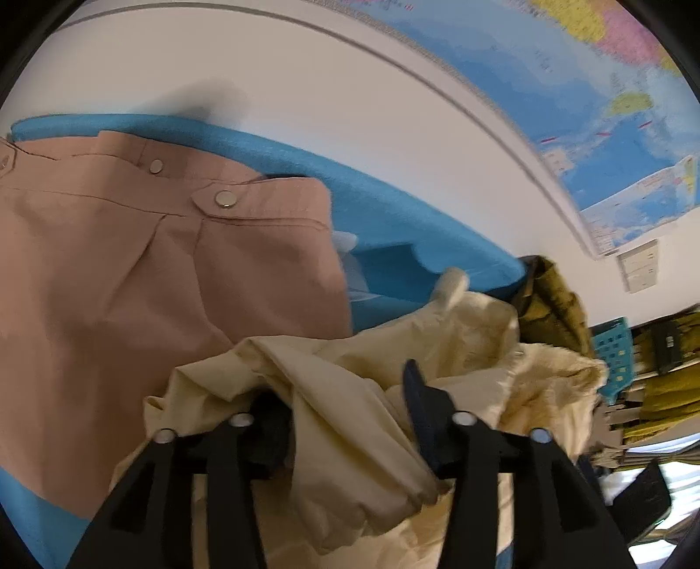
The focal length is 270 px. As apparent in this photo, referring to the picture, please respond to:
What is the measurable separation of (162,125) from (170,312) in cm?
14.0

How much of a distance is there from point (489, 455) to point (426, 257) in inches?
8.98

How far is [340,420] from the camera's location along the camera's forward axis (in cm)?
7.7

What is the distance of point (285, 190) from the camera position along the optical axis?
16.7 cm

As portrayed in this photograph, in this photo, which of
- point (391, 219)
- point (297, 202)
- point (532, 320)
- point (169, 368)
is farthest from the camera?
point (532, 320)

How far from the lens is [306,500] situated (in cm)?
6.3

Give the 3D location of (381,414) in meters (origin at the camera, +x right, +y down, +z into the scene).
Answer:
(0.010, 0.037, 0.082)

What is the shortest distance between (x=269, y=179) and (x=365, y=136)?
0.075m

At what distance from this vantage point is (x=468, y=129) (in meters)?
0.153

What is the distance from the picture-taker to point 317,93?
13.4cm

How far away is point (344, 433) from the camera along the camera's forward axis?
74 millimetres

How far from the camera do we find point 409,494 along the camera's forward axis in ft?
0.206

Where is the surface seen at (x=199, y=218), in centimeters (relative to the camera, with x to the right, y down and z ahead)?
(-9.0, -4.8, 13.8)

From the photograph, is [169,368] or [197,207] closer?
[169,368]

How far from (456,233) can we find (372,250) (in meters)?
0.086

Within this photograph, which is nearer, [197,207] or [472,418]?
[472,418]

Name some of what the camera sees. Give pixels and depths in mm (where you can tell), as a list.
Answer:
- map (569, 88)
- olive garment (551, 298): 296 mm
- blue cover (385, 210): 218 mm
- blue plastic basket (613, 350)
- cream garment (473, 333)

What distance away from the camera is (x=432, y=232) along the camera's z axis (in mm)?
242
